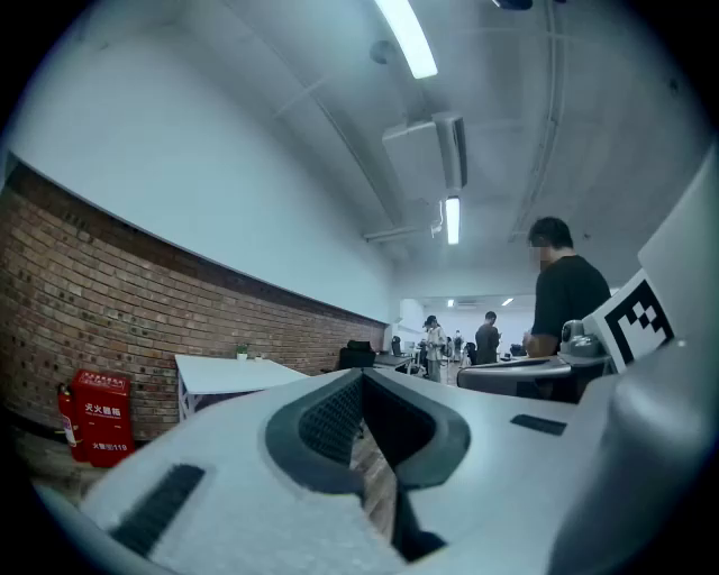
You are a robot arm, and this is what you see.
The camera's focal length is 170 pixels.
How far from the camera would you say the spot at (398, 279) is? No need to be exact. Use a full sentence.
Along the camera's viewing axis, the spot at (398, 279) is 431 centimetres out.
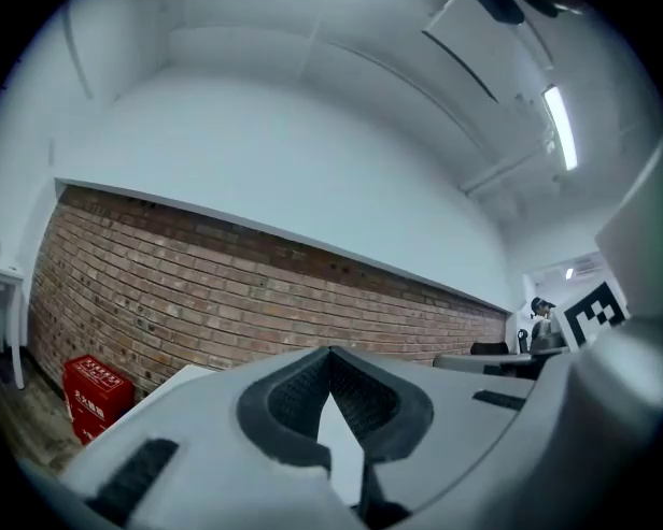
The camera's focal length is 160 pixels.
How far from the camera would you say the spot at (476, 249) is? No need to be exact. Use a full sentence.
Along the camera's viewing axis, the spot at (476, 249) is 143 centimetres out.
